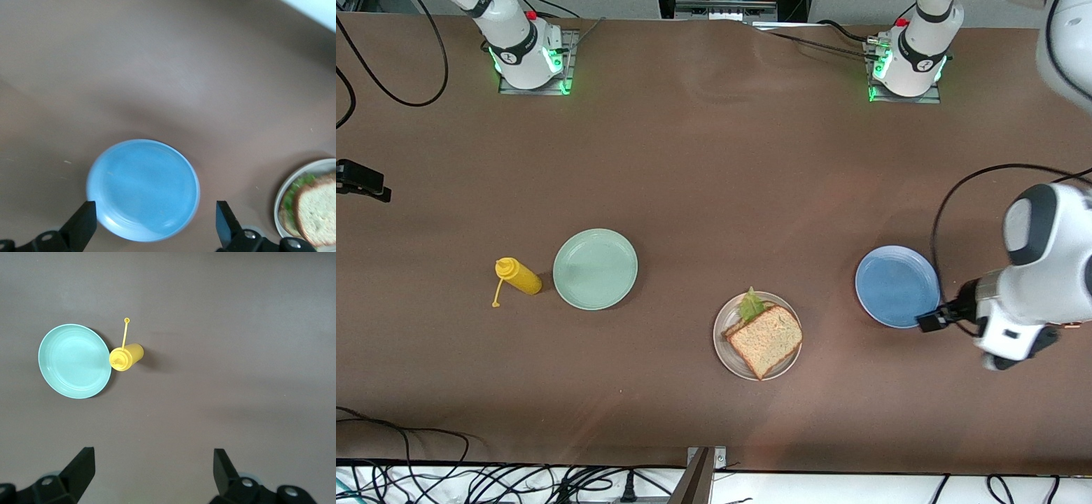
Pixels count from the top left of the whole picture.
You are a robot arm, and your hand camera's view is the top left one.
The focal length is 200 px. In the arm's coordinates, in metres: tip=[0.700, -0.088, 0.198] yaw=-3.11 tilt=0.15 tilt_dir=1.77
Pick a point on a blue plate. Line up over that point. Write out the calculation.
Blue plate: at (141, 184)
Where the gripper would land: (160, 135)
Error right in the picture ~ -0.039 m
Error up in the picture ~ -0.091 m
Picture right, in the arm's axes = (cos(yaw), sin(yaw)) = (cos(-3.11), sin(-3.11)) = (-1.000, -0.032)
Picture up, in the arm's axes = (-sin(yaw), cos(yaw)) = (0.032, -1.000)
Move = error right * picture right + error up * picture up = -0.039 * (-1.000, -0.032) + (-0.091) * (0.032, -1.000) = (0.036, 0.092) m
New position = tip + move = (0.700, -0.088) + (0.036, 0.092) = (0.736, 0.004) m
Distance to move = sqrt(0.036**2 + 0.092**2) = 0.099 m
Lined up before the move (within 0.02 m)? 0.099 >= 0.02, so no
